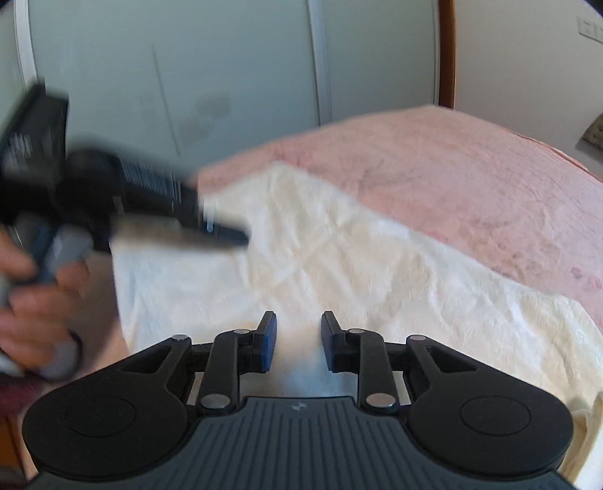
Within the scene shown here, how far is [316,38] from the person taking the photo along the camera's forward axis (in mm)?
718

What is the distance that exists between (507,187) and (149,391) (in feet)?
1.480

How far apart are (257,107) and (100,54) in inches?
19.41

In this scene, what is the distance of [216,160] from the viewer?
754 mm

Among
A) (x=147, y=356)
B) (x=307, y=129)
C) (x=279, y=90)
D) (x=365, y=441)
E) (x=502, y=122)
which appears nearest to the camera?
(x=365, y=441)

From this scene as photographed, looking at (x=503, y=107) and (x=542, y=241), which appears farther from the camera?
(x=503, y=107)

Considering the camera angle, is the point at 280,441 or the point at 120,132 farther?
the point at 120,132

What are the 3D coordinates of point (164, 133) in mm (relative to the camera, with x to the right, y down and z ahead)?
(-360, -319, 628)

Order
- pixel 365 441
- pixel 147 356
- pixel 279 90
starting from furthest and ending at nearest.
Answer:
pixel 279 90 → pixel 147 356 → pixel 365 441

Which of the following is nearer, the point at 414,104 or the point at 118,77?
the point at 118,77

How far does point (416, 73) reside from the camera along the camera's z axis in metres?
1.080

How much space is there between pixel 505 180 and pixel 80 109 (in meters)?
0.896

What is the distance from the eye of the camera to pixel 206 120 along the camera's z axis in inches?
26.70

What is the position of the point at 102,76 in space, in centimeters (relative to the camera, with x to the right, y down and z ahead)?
(-48.4, -43.6, 45.1)

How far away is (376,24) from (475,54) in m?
0.603

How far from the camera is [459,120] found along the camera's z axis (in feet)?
1.718

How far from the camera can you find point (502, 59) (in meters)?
0.841

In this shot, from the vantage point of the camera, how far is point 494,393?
5.1 centimetres

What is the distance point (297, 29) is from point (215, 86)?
331mm

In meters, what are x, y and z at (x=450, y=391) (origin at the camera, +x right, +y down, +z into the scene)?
(0.036, 0.033, 0.055)

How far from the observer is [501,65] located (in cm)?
86.9

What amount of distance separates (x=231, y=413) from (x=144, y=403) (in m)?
0.021

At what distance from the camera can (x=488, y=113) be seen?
1083 mm
